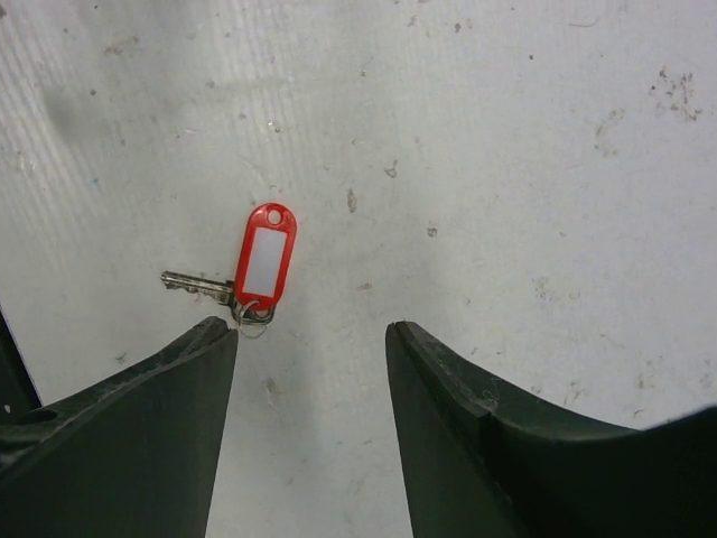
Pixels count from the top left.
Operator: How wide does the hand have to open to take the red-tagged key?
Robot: 0.9 in
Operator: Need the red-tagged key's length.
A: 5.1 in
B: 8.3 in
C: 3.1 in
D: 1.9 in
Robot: D
